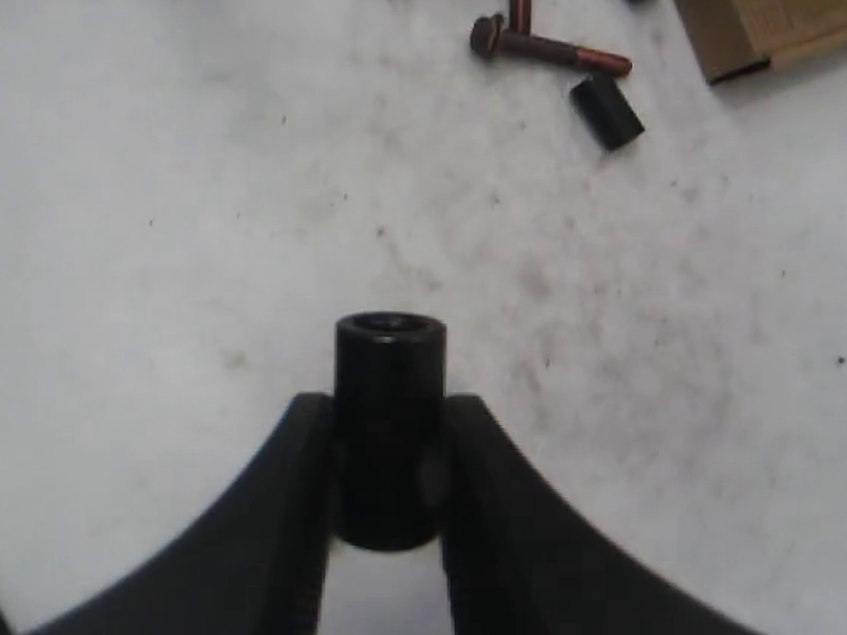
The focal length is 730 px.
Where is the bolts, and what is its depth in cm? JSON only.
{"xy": [548, 52], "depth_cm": 33.5}
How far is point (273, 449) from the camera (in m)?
0.095
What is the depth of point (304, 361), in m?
0.317
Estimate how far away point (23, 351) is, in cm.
29.7
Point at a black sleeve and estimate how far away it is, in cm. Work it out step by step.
Location: (388, 352)
Opposite edges: (388, 550), (390, 312)
Span in pixels = sqrt((390 - 388)**2 + (550 - 312)**2) = 238 px
Actual span ~ 3.6 cm
Depth = focal length * actual span / span in pixels = 730 * 3.6 / 238 = 11.0 cm
